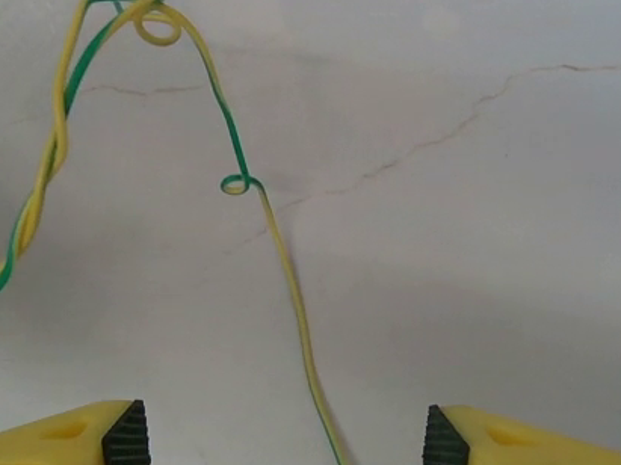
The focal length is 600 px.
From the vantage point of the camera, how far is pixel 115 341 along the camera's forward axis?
249mm

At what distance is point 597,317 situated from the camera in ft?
0.708

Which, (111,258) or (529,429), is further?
(111,258)

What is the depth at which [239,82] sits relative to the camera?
12.49 inches

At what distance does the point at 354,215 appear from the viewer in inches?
10.19

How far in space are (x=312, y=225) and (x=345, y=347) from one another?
0.190 ft

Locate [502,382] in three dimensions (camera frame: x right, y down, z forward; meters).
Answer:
(0.066, 0.052, 0.210)

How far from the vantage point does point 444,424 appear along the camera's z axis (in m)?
0.087

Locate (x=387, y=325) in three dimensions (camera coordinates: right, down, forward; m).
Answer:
(0.029, 0.035, 0.230)

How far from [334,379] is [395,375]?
0.073ft

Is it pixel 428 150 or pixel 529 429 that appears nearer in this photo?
pixel 529 429

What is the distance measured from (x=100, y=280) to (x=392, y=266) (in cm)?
13.2

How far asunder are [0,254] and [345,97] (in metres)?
0.189

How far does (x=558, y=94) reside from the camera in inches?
10.65

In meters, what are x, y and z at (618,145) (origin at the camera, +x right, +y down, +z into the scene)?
(0.127, -0.036, 0.250)

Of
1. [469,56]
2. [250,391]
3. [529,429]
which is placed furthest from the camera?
[469,56]

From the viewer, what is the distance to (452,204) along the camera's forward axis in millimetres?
252

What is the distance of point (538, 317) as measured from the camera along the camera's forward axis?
8.65 inches

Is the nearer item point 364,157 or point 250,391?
point 250,391

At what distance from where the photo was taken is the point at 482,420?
8.7 centimetres

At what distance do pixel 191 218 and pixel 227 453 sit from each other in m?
0.109

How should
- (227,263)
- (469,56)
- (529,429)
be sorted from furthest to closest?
1. (469,56)
2. (227,263)
3. (529,429)

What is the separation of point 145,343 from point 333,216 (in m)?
0.096
